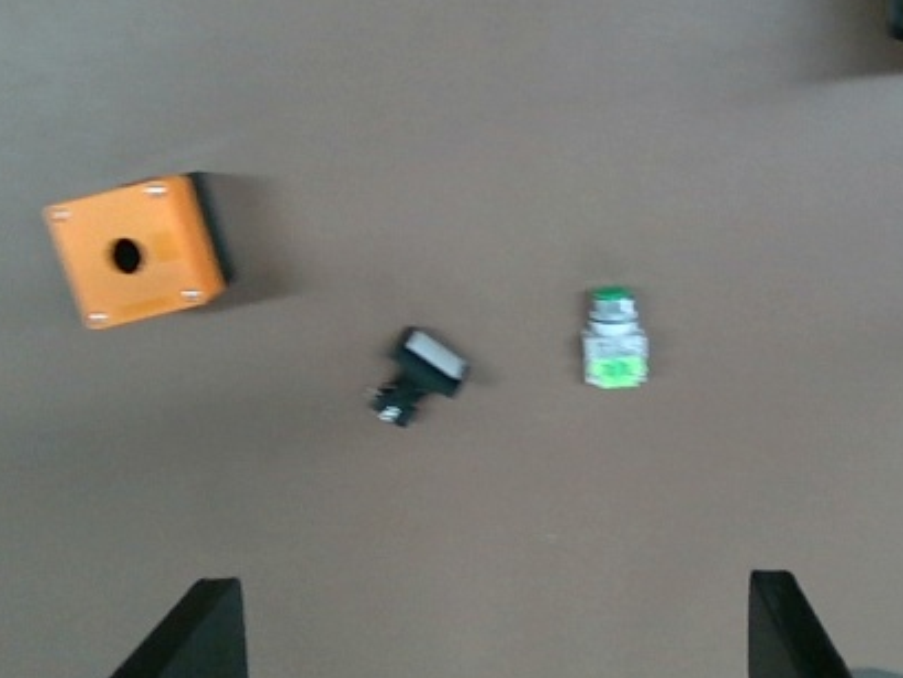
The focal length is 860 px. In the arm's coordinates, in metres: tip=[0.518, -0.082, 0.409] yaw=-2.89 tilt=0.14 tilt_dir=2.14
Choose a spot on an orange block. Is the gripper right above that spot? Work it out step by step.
Orange block: at (135, 248)
Going straight down, the gripper lands at: (512, 226)
Error right in the picture ~ -0.223 m
Error up in the picture ~ 0.004 m
Picture right, in the arm's axes = (cos(yaw), sin(yaw)) = (cos(-2.89), sin(-2.89)) = (-0.969, -0.249)
Picture up, in the arm's axes = (-sin(yaw), cos(yaw)) = (0.249, -0.969)
Move = error right * picture right + error up * picture up = -0.223 * (-0.969, -0.249) + 0.004 * (0.249, -0.969) = (0.217, 0.052) m
New position = tip + move = (0.518, -0.082) + (0.217, 0.052) = (0.735, -0.030) m
Distance to move = sqrt(0.217**2 + 0.052**2) = 0.223 m
Lined up (within 0.02 m)? 0.223 >= 0.02, so no
